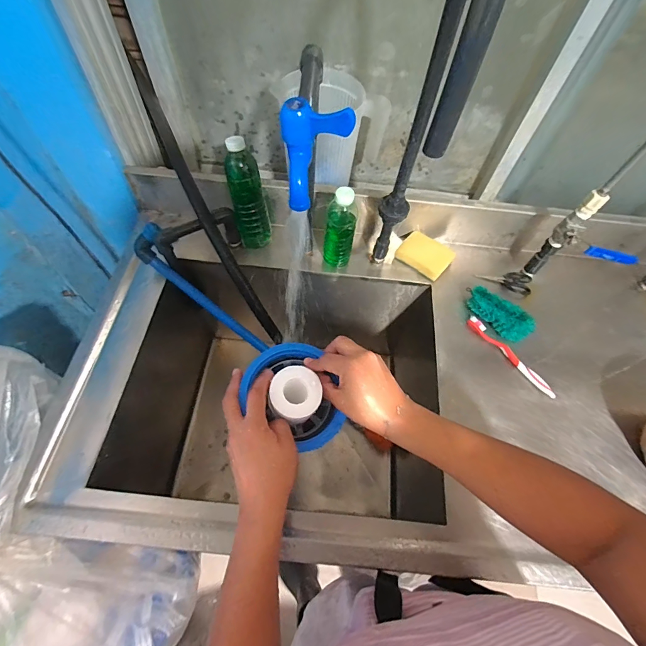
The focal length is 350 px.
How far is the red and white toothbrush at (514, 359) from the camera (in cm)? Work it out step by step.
Opposite edges: (468, 318), (556, 397)
True size across the line of sight ≈ 21.2 cm
Size in the image = √((556 - 468)² + (397 - 318)²) = 118 px
Distance from the camera = focal length · true size / size in the image = 350 · 21.2 / 118 = 62.9 cm
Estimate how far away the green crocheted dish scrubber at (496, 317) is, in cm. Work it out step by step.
Opposite edges: (469, 290), (529, 335)
True size across the line of sight ≈ 14.0 cm
Size in the image = √((529 - 469)² + (335 - 290)²) = 75 px
Distance from the camera = focal length · true size / size in the image = 350 · 14.0 / 75 = 65.3 cm
